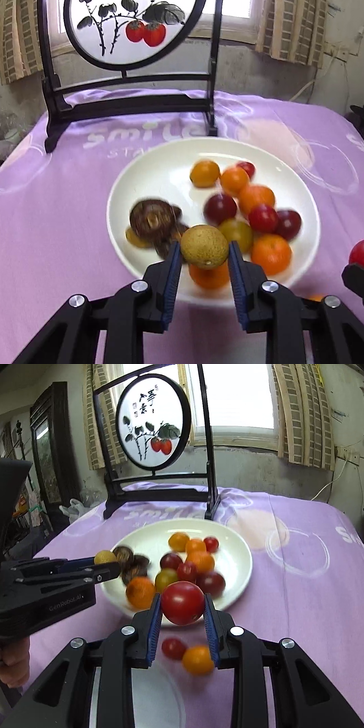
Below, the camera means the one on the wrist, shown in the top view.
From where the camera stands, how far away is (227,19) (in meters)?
0.756

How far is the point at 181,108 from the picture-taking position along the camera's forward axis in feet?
1.336

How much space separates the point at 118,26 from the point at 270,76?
88.5cm

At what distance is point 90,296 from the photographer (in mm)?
181

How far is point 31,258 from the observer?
0.203 meters

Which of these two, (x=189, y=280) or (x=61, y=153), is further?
(x=61, y=153)

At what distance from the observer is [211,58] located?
0.333m

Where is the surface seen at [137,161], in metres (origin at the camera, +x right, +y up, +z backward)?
(-0.063, 0.028, -0.288)

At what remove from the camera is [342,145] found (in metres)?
0.367

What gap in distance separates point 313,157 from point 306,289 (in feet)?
0.832

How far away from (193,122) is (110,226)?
28.7 centimetres

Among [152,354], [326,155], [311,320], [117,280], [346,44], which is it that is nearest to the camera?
[311,320]

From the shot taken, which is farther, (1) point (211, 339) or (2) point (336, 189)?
(2) point (336, 189)

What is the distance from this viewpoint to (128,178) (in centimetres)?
27.1

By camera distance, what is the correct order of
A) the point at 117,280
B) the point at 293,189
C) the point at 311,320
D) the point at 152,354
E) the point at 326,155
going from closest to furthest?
the point at 311,320, the point at 152,354, the point at 117,280, the point at 293,189, the point at 326,155

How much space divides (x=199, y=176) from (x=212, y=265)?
17.1 cm

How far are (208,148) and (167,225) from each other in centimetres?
17.6

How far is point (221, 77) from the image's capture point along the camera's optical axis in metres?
0.943

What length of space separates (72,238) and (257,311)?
0.237 metres

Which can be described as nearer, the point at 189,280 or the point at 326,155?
the point at 189,280

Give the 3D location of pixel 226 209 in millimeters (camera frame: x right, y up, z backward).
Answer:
(48, -29, -217)

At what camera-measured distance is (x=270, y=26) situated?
633 mm

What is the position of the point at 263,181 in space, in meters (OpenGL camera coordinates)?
(0.119, 0.003, -0.291)
